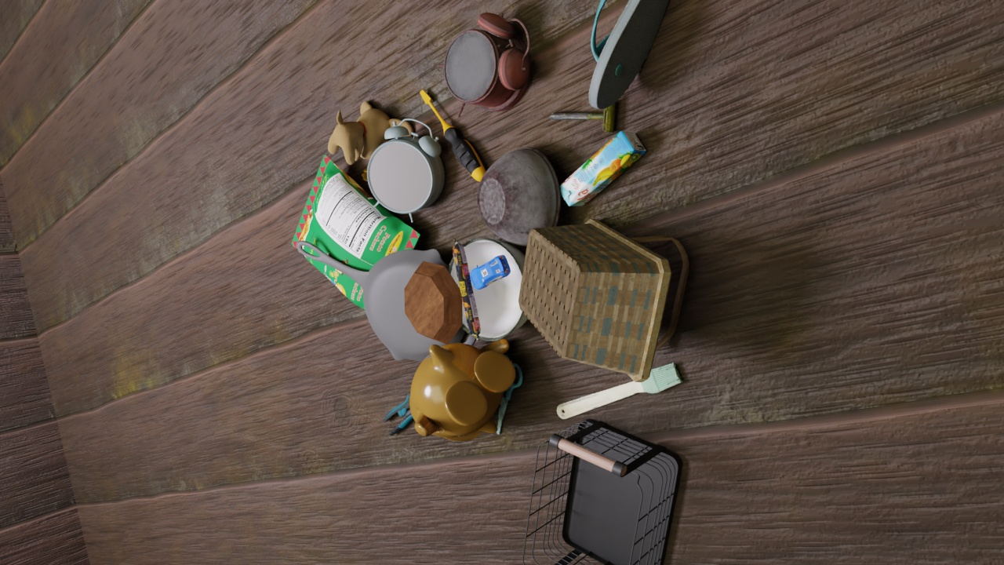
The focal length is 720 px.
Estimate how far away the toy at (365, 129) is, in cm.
121.3
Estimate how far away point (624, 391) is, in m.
1.012
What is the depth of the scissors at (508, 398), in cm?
114.5
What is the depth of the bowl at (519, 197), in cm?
102.9
